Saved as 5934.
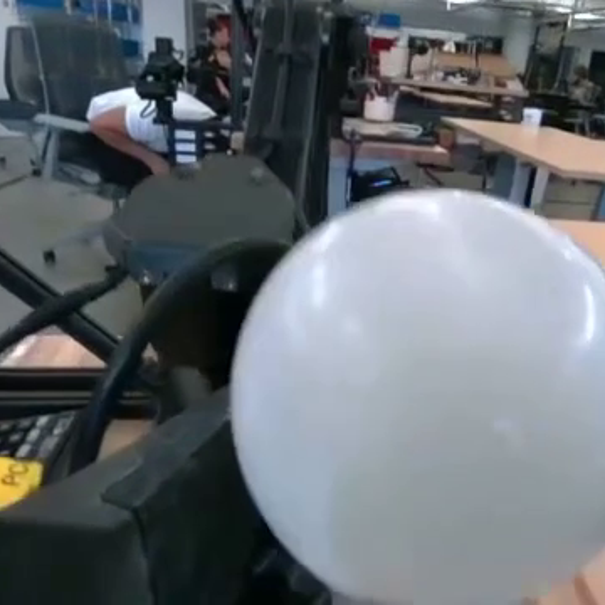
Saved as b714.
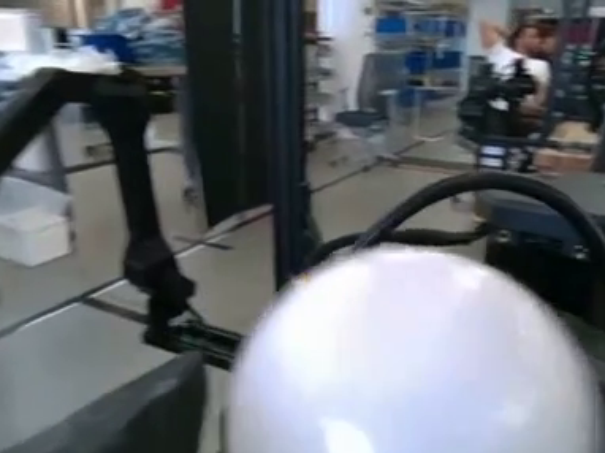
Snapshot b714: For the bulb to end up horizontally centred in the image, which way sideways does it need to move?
Left

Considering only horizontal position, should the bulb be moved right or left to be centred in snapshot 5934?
Left

